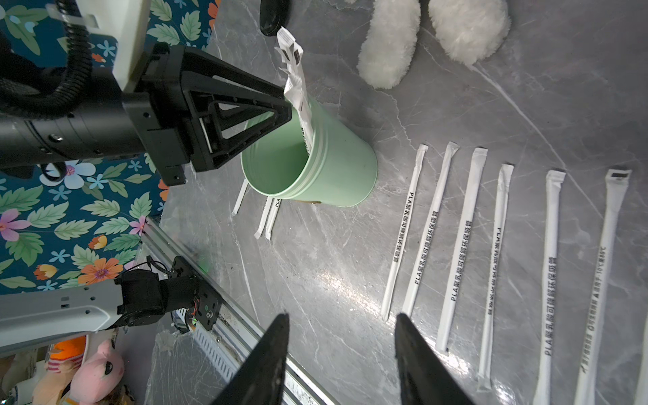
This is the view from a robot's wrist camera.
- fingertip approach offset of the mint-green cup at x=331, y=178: 0.164m.
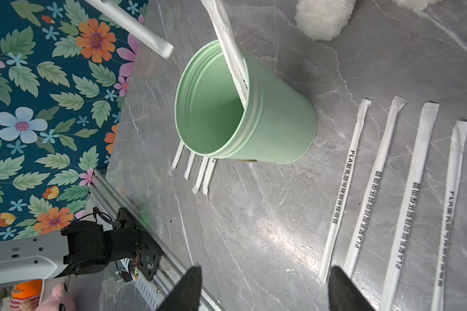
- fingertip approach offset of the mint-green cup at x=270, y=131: 0.148m.
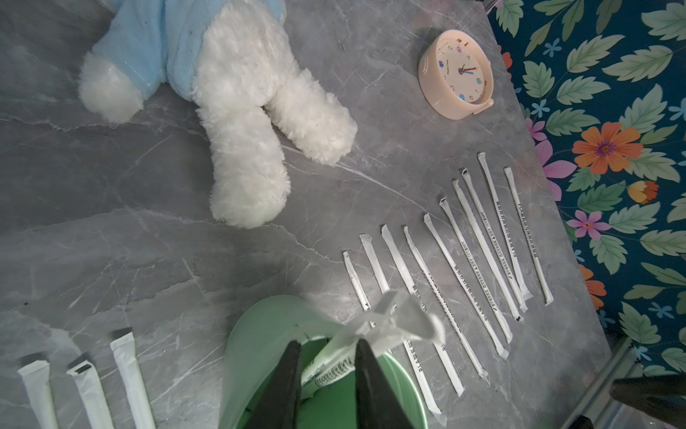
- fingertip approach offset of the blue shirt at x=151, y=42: 0.155m.
